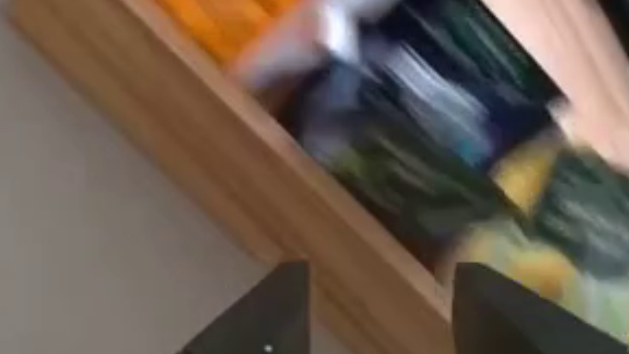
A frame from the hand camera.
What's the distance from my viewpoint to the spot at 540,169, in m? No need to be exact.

Around 0.23 m.

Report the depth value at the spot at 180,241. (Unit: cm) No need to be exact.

It's about 23 cm away.

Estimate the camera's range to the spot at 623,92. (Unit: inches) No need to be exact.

Close to 17 in.

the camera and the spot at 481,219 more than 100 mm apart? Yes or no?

Yes

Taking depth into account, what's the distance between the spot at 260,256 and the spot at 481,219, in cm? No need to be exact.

roughly 7 cm

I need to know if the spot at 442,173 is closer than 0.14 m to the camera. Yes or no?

No

